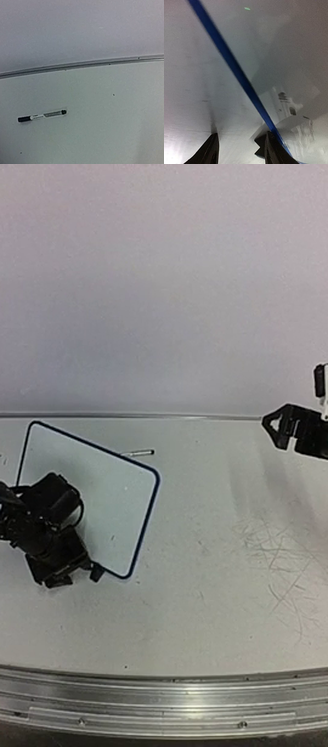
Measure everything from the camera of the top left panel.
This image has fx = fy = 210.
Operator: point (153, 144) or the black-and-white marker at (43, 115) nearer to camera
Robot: Point (153, 144).
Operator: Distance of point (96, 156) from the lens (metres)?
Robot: 0.392 metres.
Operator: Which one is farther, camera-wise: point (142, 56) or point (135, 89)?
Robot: Point (142, 56).
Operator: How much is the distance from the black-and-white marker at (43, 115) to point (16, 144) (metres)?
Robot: 0.100 metres.
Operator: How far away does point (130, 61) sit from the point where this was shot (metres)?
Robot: 0.559 metres.
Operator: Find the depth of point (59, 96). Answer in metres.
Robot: 0.548 metres.
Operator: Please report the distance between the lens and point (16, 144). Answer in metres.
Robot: 0.495 metres.
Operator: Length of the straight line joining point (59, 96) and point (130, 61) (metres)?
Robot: 0.208 metres.
